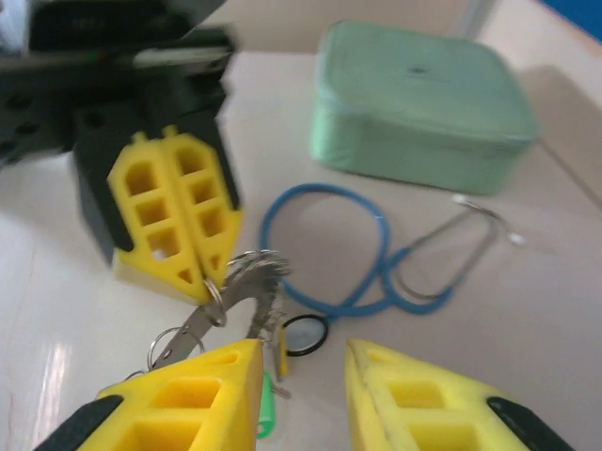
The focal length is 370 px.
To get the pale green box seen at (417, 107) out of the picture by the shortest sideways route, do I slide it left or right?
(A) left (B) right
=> (B)
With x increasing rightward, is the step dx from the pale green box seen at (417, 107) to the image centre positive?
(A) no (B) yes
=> (A)
